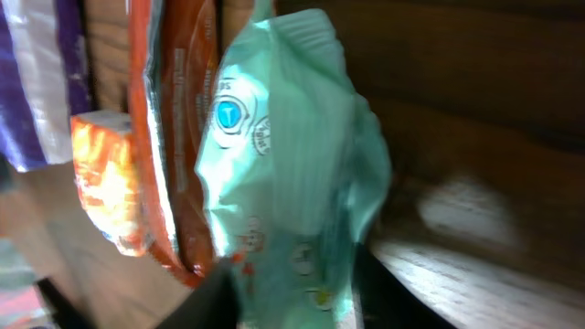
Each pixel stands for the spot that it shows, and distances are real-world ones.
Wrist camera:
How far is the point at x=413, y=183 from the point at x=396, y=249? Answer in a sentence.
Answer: I get 1.0in.
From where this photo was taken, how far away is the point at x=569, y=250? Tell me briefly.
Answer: Roughly 2.8in from the viewpoint.
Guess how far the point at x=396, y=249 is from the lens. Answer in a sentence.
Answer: It's roughly 3.9in from the lens.
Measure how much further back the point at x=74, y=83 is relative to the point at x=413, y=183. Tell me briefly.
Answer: Looks like 3.8in.
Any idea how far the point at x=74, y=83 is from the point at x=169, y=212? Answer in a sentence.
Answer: The distance is about 4.7in.
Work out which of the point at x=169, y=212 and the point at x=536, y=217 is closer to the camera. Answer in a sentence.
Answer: The point at x=536, y=217 is nearer.
